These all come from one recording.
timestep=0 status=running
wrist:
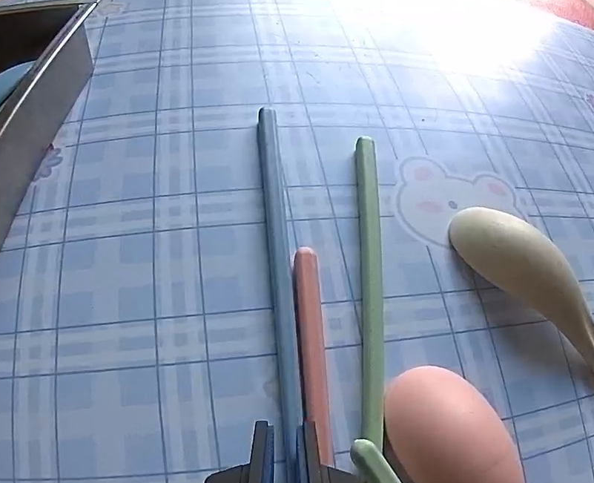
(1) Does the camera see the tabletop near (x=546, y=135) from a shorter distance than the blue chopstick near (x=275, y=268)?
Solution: nope
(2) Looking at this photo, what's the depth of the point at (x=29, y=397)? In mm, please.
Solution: 123
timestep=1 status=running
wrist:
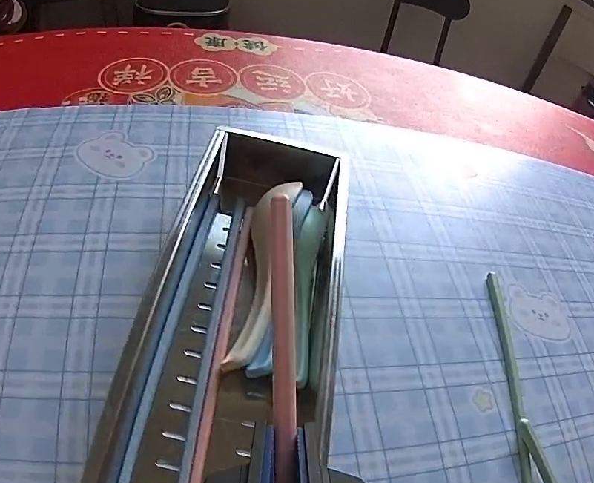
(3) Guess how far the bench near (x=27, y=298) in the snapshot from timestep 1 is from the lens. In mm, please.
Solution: 235
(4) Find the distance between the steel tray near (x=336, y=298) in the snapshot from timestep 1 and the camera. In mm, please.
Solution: 233
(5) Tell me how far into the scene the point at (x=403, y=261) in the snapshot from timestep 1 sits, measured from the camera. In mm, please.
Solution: 322
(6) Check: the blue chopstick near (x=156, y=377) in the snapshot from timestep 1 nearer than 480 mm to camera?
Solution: yep
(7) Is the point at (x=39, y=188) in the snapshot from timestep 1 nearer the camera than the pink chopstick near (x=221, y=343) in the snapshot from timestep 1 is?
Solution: nope
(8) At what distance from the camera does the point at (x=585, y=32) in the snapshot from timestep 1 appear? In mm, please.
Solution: 1290
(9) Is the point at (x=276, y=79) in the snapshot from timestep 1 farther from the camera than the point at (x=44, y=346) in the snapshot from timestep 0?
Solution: yep
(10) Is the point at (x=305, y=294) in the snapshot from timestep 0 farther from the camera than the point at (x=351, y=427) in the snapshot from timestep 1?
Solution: nope
